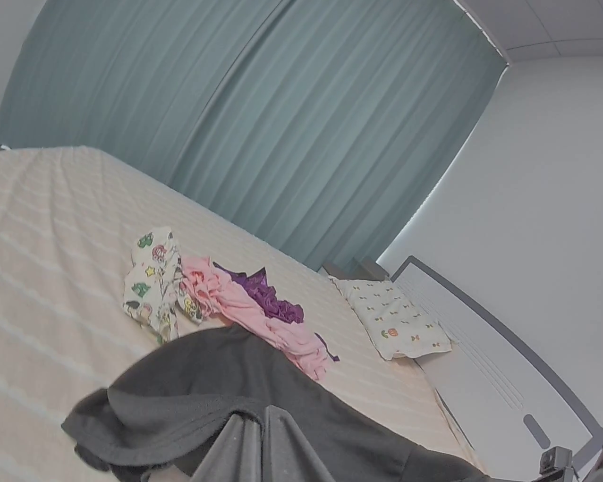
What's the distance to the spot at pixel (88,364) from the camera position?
Looks like 21.7 centimetres.
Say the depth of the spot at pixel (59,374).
I'd estimate 17.8 centimetres.
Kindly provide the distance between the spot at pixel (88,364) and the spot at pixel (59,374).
About 4.2 centimetres.
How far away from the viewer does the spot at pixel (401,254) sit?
The spot at pixel (401,254) sits about 178.0 centimetres away.
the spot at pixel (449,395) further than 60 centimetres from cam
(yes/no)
Yes.
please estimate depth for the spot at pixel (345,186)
It's 175.2 centimetres away.
